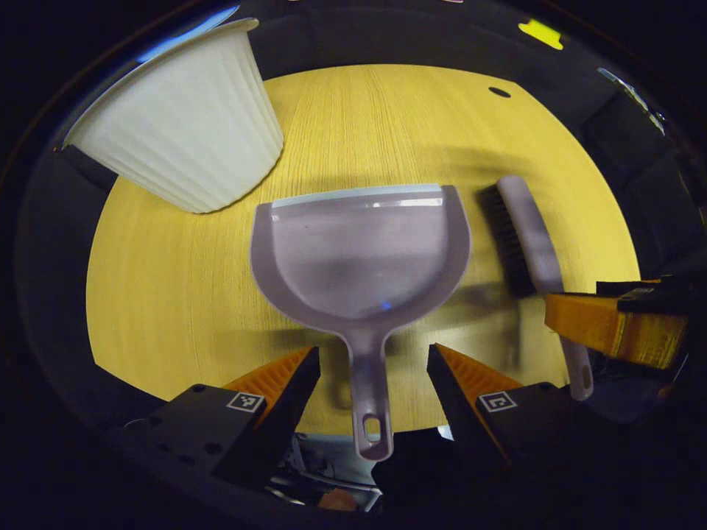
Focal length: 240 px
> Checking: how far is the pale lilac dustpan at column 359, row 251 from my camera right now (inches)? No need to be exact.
Close to 8 inches.
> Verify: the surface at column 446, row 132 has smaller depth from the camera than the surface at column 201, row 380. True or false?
false
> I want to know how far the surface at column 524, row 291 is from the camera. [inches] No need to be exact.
Around 7 inches.
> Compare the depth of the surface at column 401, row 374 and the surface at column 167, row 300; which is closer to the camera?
The surface at column 401, row 374, I think.
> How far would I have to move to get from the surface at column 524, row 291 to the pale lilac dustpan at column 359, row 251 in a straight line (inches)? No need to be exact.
About 6 inches, straight-line.
